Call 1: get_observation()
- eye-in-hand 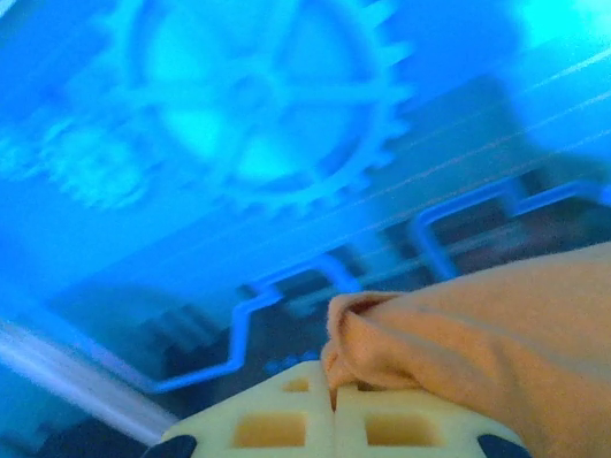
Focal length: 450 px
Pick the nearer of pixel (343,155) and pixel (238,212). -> pixel (343,155)
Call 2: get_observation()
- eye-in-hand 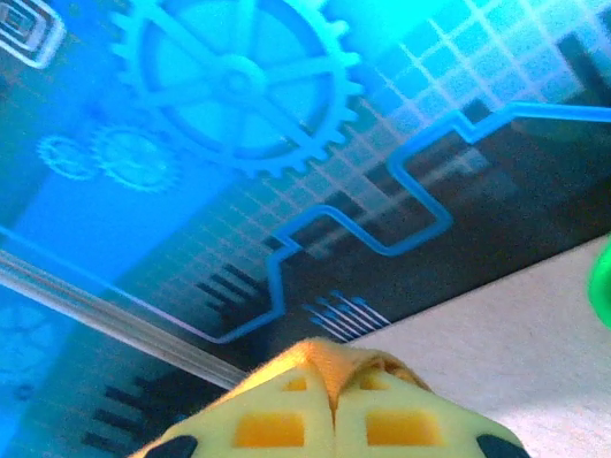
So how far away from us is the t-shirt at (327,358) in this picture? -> about 9.0 cm
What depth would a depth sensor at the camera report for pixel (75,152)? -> about 63.6 cm
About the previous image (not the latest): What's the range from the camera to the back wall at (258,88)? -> about 40.7 cm
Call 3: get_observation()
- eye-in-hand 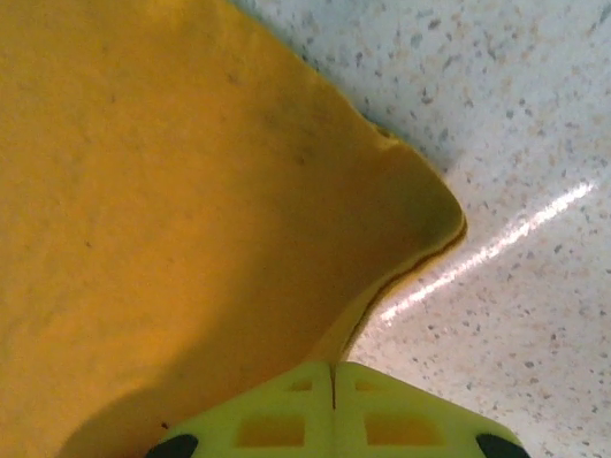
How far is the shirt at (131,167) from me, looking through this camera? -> about 18.2 cm
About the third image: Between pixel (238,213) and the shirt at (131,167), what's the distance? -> about 4.6 cm
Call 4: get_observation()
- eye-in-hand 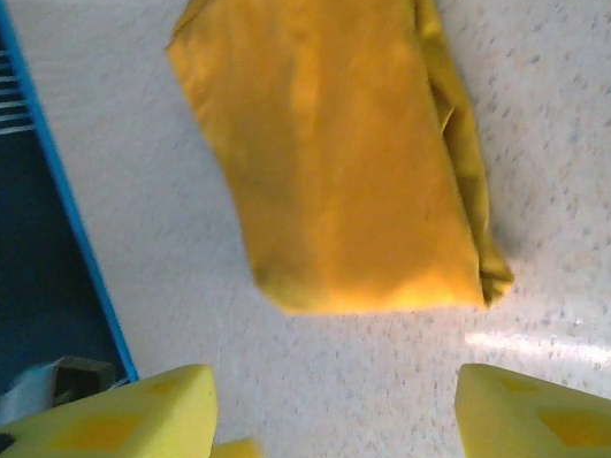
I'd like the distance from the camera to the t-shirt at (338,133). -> about 23.4 cm
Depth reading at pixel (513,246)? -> about 22.5 cm
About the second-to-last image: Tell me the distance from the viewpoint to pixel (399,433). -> about 7.2 cm
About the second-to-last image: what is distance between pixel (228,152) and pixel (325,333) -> about 8.8 cm
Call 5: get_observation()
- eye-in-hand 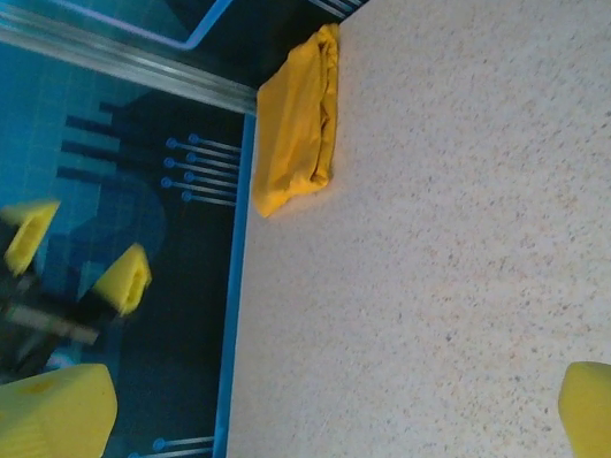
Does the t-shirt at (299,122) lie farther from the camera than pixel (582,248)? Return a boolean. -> true
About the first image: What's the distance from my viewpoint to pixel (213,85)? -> about 41.4 cm
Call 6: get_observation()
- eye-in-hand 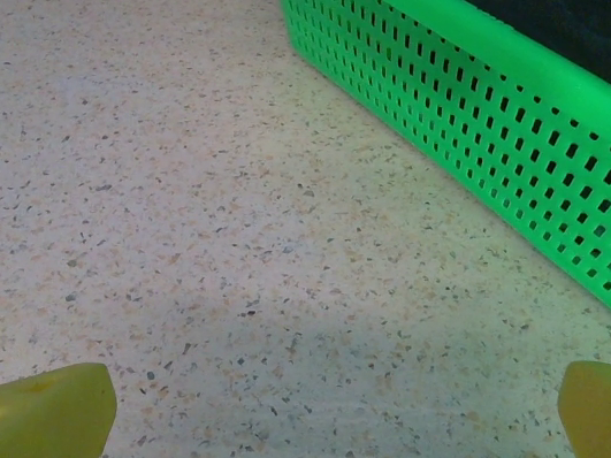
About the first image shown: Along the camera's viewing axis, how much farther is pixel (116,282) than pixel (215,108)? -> about 20.9 cm
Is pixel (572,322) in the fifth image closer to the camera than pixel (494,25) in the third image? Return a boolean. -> false
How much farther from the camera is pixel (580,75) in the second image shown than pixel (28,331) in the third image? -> 19.2 cm
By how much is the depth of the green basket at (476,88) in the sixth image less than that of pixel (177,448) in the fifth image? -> 62.0 cm
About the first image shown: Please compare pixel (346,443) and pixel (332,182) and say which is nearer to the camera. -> pixel (346,443)
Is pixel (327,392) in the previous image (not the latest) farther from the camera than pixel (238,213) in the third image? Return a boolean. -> true
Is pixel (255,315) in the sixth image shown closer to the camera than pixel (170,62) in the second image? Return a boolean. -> true
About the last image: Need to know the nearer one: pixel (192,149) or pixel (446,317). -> pixel (446,317)
